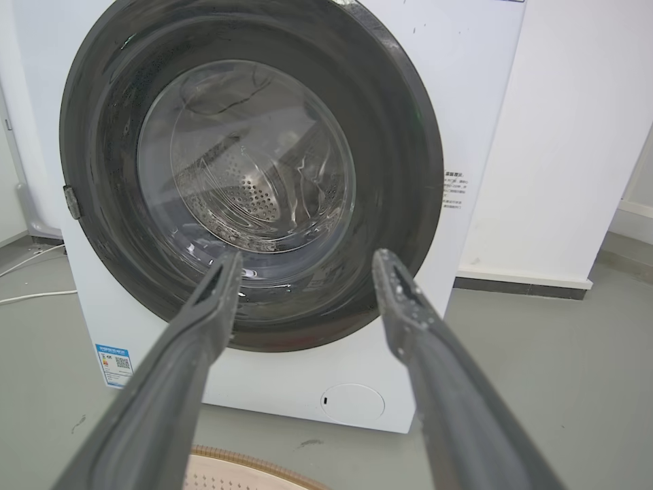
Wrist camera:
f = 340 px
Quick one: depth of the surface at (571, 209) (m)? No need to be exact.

1.03 m

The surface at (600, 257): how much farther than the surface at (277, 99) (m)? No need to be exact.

1.03 m

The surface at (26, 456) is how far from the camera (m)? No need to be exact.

0.54 m

